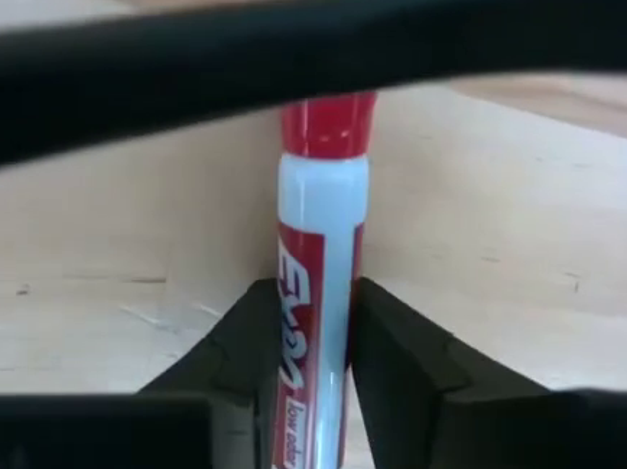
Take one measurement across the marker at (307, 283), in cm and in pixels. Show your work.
True span ~ 1.3 cm
Endpoints: (278, 281), (351, 286)
Span in the image = sqrt((351 - 278)**2 + (286 - 281)**2) = 73 px
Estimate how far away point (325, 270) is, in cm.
8.3
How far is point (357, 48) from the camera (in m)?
0.075
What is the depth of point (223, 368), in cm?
6.5
